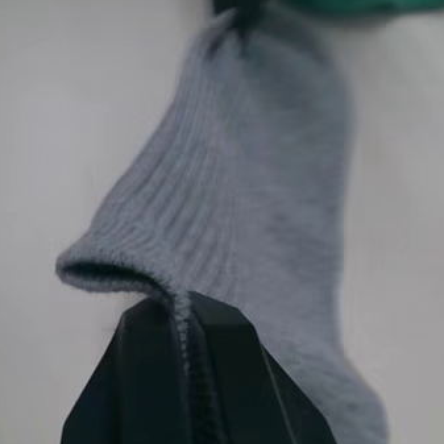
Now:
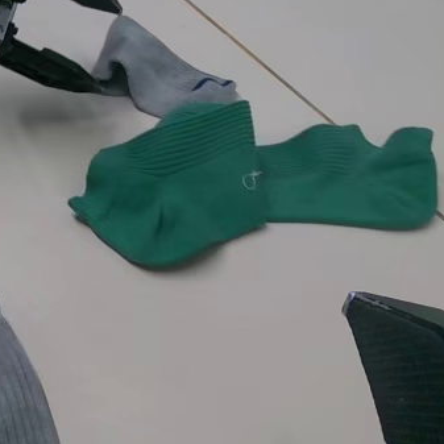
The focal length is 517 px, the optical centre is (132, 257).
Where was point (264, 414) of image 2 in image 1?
[420, 164]
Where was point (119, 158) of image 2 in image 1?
out of view
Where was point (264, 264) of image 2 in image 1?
[438, 41]
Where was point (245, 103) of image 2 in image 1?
out of view
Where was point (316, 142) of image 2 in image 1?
out of view
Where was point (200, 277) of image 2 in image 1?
[365, 37]
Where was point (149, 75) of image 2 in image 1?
out of view
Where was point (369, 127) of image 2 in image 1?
out of view
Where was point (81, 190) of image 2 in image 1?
out of view
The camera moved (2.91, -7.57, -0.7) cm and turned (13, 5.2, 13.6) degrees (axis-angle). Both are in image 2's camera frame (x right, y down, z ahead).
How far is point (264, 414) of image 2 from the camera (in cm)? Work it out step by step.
Match in image 1: (420, 164)
Lens distortion: small
Corrected for the turn = (420, 164) rotated by (-13, -5.2, -13.6) degrees = (341, 228)
Shift in y = 228 − 414 = -186 px
Pixels from centre = 228 − 257 = -29 px
Depth = (focal length × move down − pixels from centre × move ahead) / shift = (517 × (-7.57) − (-29) × (-0.7)) / (-186) = (-3913.69 − 20.3) / (-186) = -3933.99 / (-186) = 21.2 cm
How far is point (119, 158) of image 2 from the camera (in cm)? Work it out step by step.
Match in image 1: out of view, so can't triangulate
Estimated depth ≈ 30.5 cm
